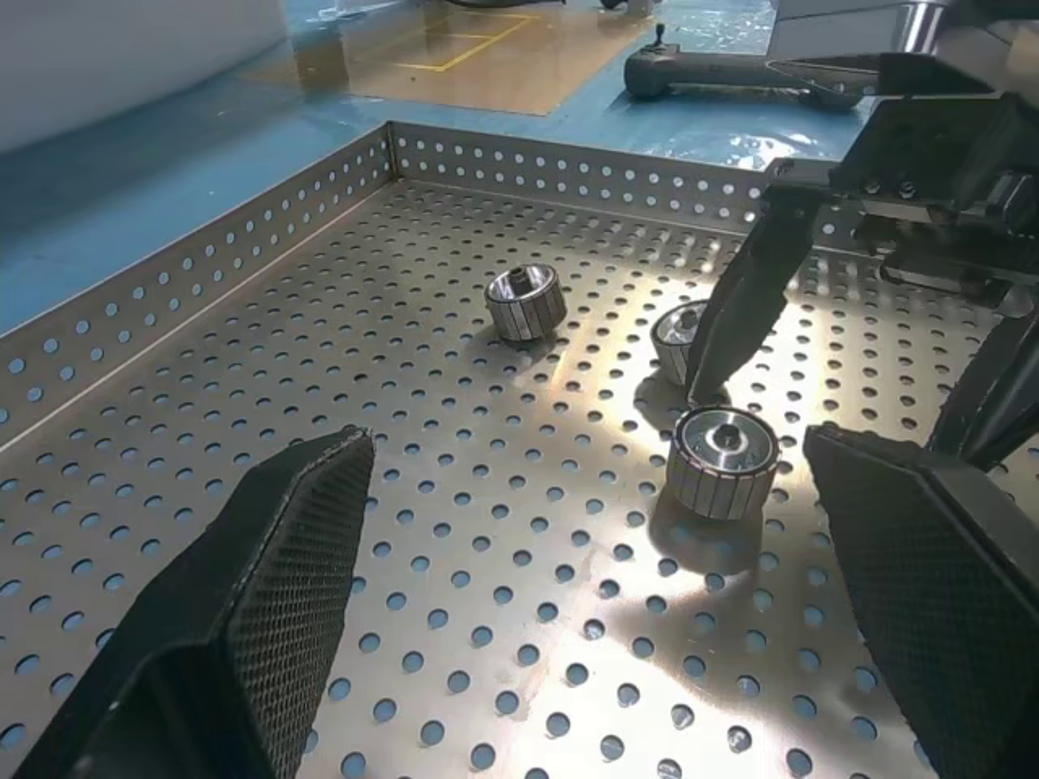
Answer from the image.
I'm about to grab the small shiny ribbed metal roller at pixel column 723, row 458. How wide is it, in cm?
~3.3 cm.

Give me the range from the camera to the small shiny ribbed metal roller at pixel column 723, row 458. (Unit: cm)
~20.7 cm.

